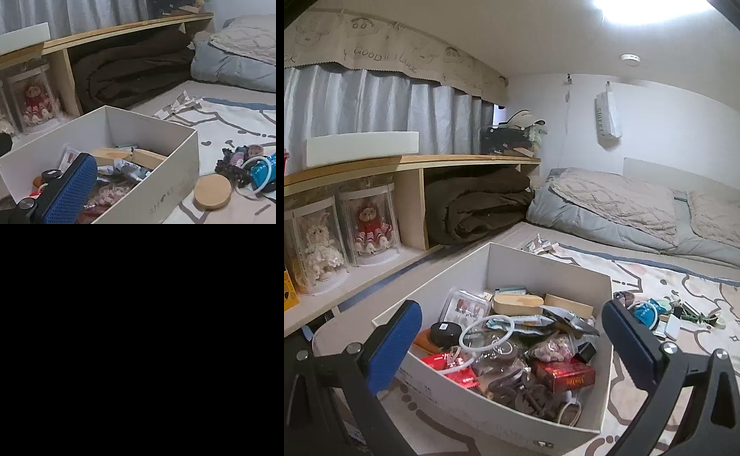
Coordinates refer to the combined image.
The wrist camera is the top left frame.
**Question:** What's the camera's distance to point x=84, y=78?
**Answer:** Approximately 71.9 centimetres.

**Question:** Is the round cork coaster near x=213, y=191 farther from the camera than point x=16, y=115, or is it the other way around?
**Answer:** Point x=16, y=115.

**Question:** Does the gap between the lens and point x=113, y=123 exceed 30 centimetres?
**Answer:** Yes.

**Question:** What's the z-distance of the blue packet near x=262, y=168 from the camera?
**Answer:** Approximately 34.9 centimetres.

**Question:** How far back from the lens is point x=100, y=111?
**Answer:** Approximately 54.8 centimetres.

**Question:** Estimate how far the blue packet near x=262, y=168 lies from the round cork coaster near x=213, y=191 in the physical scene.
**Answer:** Approximately 10.0 centimetres.

